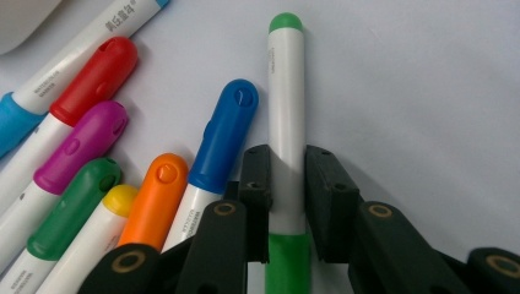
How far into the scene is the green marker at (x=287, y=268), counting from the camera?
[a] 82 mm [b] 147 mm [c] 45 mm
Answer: [a]
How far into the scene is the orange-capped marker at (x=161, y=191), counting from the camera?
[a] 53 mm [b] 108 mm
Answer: [b]
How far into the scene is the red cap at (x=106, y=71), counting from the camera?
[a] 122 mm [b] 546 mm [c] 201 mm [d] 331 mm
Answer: [a]
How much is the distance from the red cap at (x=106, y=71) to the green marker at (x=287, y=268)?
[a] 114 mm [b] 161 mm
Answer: [a]
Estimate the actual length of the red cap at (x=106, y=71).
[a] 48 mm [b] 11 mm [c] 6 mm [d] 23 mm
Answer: [a]
